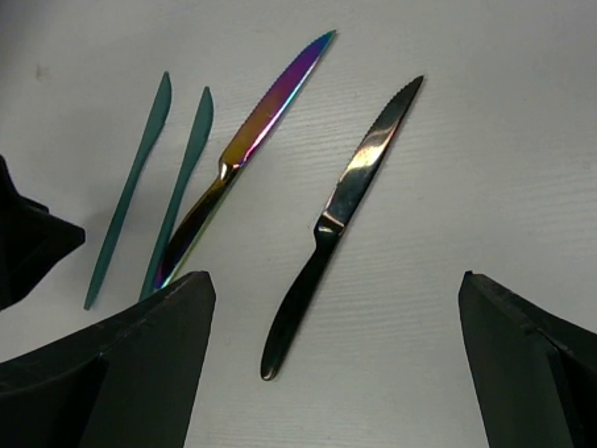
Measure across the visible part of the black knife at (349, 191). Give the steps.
Actual size: about 20.1 cm
Opposite edges: (261, 370), (400, 89)
Size in the image = sqrt((400 - 261)^2 + (370 - 89)^2) = 313 px
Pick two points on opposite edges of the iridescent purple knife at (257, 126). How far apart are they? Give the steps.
Actual size: about 20.7 cm
Opposite edges: (152, 283), (316, 38)
Size in the image = sqrt((316 - 152)^2 + (283 - 38)^2) = 295 px
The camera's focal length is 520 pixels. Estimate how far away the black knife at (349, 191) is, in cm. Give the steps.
Distance = focal length * actual size / size in the image = 520 * 20.1 / 313 = 33.4 cm
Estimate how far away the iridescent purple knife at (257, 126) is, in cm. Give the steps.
Distance = focal length * actual size / size in the image = 520 * 20.7 / 295 = 36.5 cm
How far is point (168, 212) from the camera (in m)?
0.37
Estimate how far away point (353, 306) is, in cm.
32.4
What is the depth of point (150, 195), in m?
0.38
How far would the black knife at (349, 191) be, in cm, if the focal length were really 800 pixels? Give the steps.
Distance = focal length * actual size / size in the image = 800 * 20.1 / 313 = 51.4 cm
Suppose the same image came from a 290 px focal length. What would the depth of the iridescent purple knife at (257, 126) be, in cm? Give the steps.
Distance = focal length * actual size / size in the image = 290 * 20.7 / 295 = 20.3 cm
